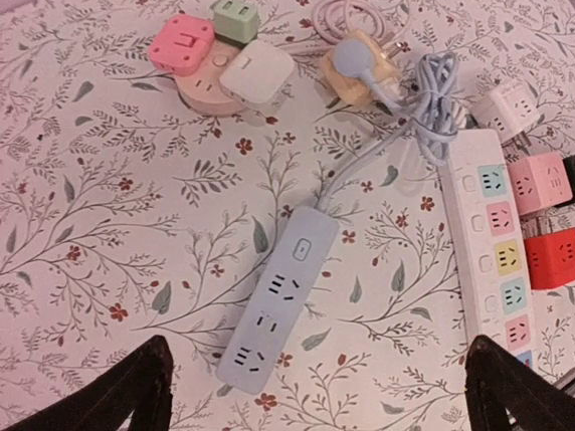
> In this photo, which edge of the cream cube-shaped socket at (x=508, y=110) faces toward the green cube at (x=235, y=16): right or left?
left
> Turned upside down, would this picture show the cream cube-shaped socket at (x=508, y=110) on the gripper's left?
yes
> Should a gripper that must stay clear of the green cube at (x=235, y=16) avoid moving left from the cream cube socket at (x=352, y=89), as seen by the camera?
yes
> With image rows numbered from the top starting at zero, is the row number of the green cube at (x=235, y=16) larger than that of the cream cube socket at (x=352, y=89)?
no
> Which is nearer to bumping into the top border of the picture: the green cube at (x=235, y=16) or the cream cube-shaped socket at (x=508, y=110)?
the green cube
